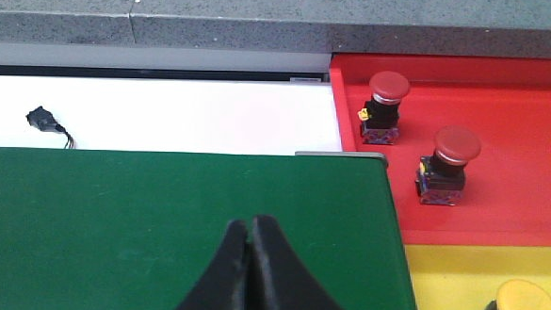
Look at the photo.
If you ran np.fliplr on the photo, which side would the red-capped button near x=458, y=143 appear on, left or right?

left

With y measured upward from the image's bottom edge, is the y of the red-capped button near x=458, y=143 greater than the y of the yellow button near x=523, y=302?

yes

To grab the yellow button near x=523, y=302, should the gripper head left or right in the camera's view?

right

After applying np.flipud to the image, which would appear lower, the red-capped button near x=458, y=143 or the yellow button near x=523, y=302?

the red-capped button

